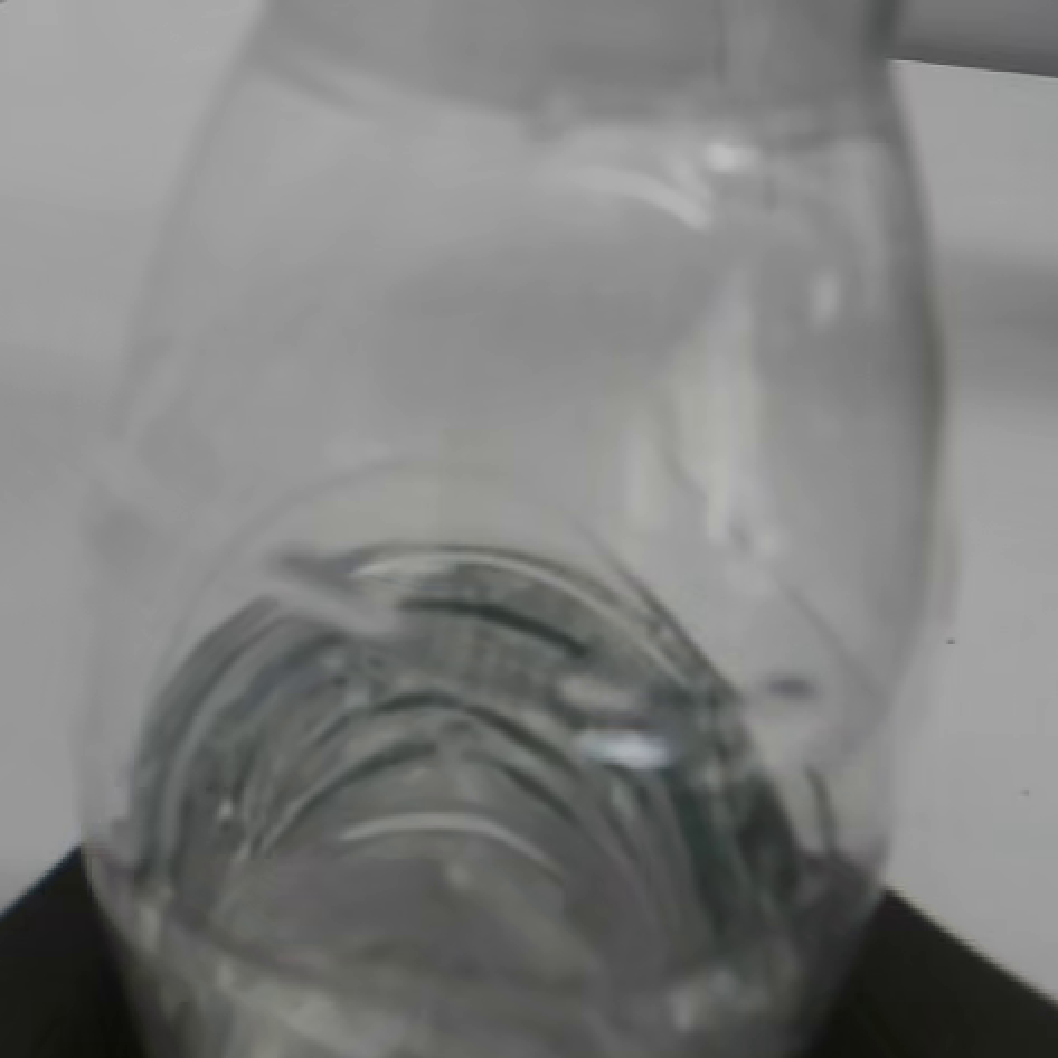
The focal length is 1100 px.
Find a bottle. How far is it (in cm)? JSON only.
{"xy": [535, 558], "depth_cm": 25.8}
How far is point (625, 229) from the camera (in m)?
0.395
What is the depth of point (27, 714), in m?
0.223
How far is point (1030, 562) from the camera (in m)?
0.269
